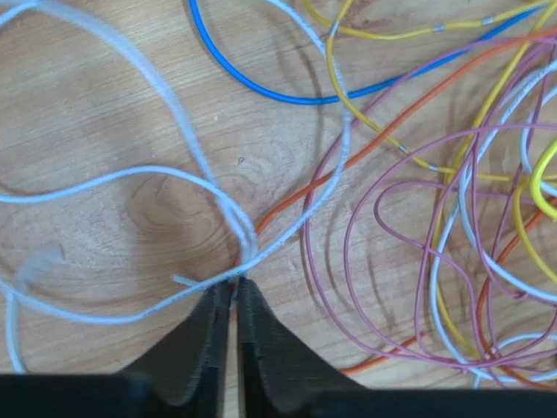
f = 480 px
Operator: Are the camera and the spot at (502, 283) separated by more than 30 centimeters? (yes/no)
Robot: No
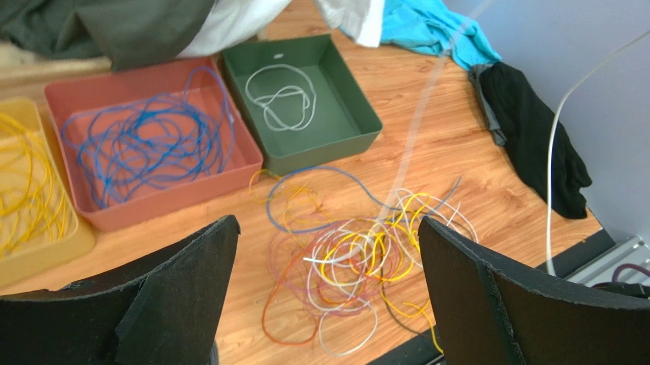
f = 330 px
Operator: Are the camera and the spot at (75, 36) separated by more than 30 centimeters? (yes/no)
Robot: Yes
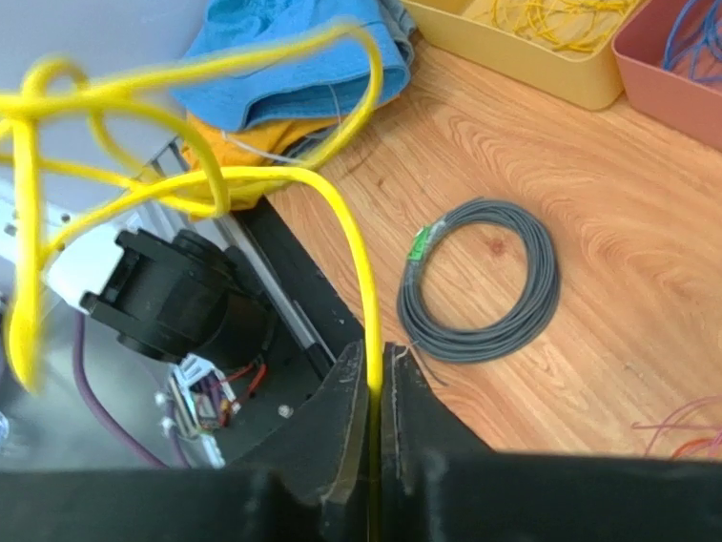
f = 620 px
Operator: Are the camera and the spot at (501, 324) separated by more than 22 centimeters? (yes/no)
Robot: Yes
